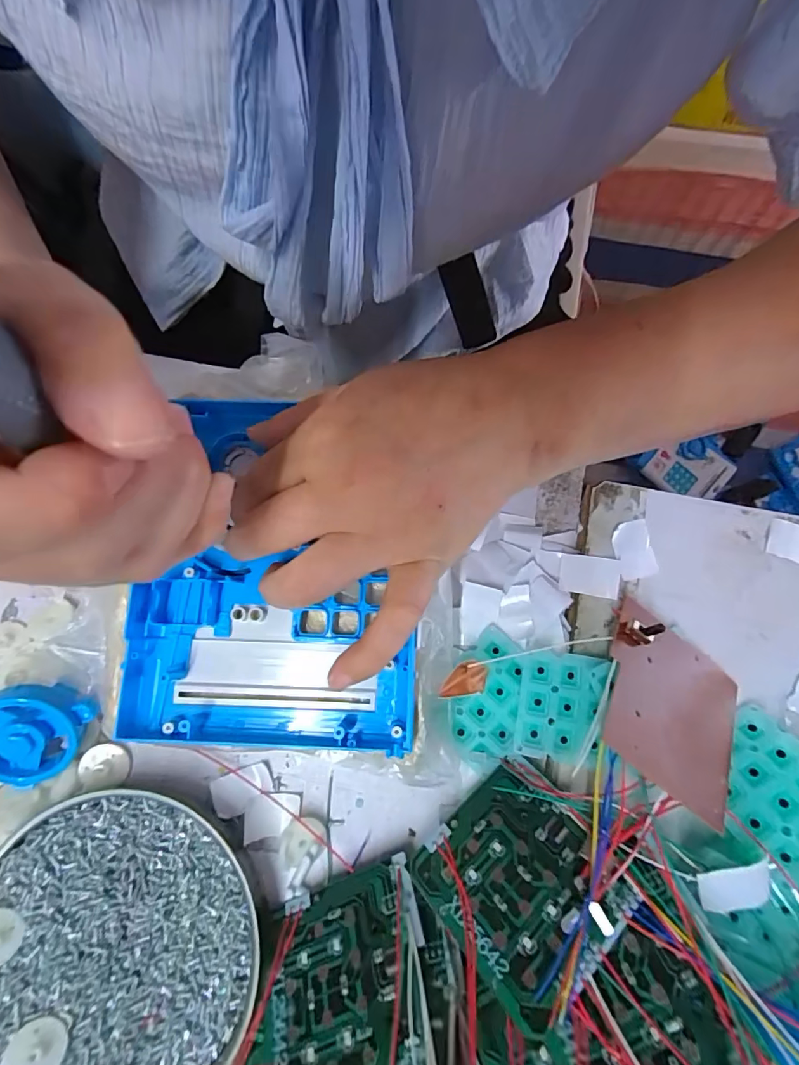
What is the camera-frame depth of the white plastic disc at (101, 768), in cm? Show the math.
Edge pixels: (76, 767), (131, 767)
Real size across the view ≈ 2.8 cm
Size in pixels = 131 − 76 = 55 px
Focal length ≈ 470 px
Distance from the camera = focal length × real size ÷ size in pixels = 470 × 2.8 ÷ 55 = 23.9 cm
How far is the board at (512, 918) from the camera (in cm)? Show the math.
Edge pixels: (414, 857), (555, 998)
Real size across the view ≈ 8.4 cm
Size in pixels = √((555 − 414)² + (998 − 857)²) = 199 px
Distance from the camera = focal length × real size ÷ size in pixels = 470 × 8.4 ÷ 199 = 19.8 cm
